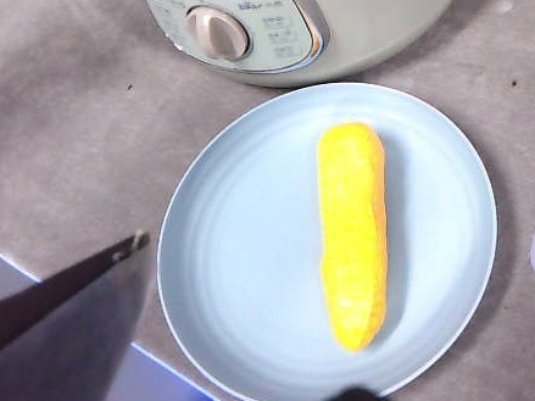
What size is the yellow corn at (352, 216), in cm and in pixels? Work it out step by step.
True size ≈ 12.8 cm
Opposite edges: (350, 123), (355, 350)
Size in pixels = sqrt((355 - 350)^2 + (350 - 123)^2) = 227 px
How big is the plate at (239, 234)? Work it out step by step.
True size ≈ 19.8 cm
Opposite edges: (158, 284), (493, 207)
Size in pixels = sqrt((493 - 158)^2 + (284 - 207)^2) = 344 px
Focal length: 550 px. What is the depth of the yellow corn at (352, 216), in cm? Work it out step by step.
Depth = focal length * true size / size in pixels = 550 * 12.8 / 227 = 31.0 cm
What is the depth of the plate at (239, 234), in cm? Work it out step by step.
Depth = focal length * true size / size in pixels = 550 * 19.8 / 344 = 31.7 cm
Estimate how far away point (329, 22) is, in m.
0.33
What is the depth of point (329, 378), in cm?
28.8
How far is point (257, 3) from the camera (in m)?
0.31
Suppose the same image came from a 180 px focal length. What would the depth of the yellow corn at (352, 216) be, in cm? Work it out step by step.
Depth = focal length * true size / size in pixels = 180 * 12.8 / 227 = 10.1 cm
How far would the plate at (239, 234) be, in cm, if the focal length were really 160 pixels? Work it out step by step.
Depth = focal length * true size / size in pixels = 160 * 19.8 / 344 = 9.2 cm
